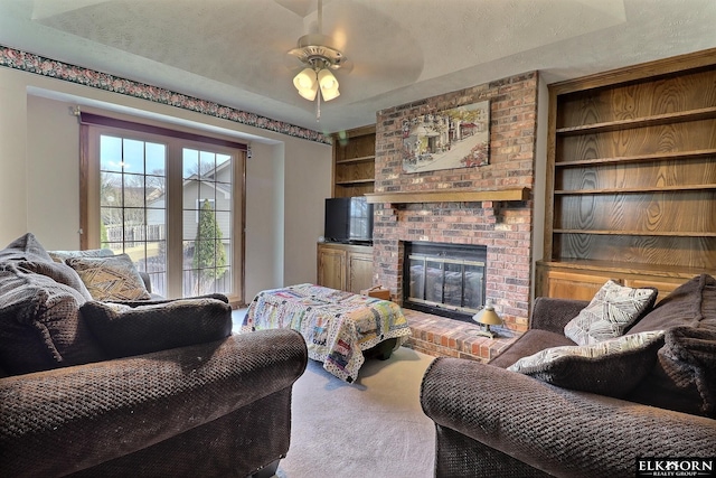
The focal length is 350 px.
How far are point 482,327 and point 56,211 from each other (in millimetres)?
3967

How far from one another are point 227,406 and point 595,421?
1099 mm

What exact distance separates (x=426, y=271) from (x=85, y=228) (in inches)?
135

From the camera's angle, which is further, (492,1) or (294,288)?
(294,288)

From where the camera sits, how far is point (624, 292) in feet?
6.42

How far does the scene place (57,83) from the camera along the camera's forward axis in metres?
2.93

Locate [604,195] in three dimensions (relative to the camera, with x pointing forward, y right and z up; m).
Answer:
(3.37, 2.37, 0.42)

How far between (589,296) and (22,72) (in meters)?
4.95

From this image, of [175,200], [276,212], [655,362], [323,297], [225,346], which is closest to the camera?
[655,362]

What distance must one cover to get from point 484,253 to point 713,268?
1.77 meters

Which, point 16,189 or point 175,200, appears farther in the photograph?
point 175,200

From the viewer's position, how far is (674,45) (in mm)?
2580

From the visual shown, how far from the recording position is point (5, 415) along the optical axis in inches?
32.0

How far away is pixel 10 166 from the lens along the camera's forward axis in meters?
2.71

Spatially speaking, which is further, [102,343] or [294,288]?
[294,288]

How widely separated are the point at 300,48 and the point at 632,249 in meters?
3.35

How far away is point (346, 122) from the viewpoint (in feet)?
15.5

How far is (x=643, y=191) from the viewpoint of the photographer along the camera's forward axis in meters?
3.15

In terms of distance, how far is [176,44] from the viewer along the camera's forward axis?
2.78m

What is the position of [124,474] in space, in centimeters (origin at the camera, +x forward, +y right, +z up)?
(105, -70, -70)

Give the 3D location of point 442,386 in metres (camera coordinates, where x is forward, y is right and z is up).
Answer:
(1.10, 0.26, -0.46)

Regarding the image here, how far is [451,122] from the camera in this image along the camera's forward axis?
357 cm

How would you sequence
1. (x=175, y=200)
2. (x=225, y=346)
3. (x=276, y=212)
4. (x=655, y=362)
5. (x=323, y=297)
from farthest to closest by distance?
(x=276, y=212)
(x=175, y=200)
(x=323, y=297)
(x=225, y=346)
(x=655, y=362)
